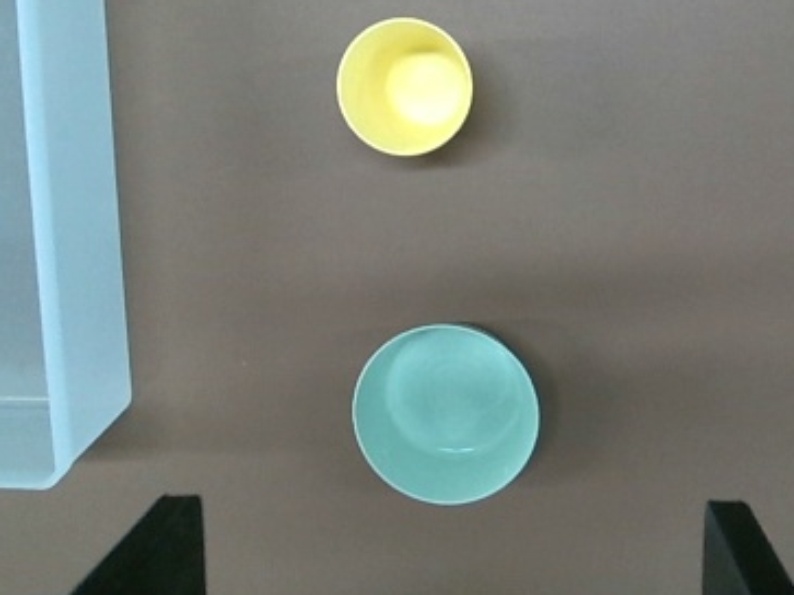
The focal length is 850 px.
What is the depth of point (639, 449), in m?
0.591
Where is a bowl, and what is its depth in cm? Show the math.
Pixel: (445, 397)
Edges: (379, 348), (510, 480)
Size in the image = √((510 − 379)² + (480 − 348)²) = 186 px
True size ≈ 12.4 cm
Distance = focal length × true size / size in the image = 850 × 12.4 / 186 = 56.7 cm
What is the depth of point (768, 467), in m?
0.588
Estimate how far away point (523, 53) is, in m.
0.550
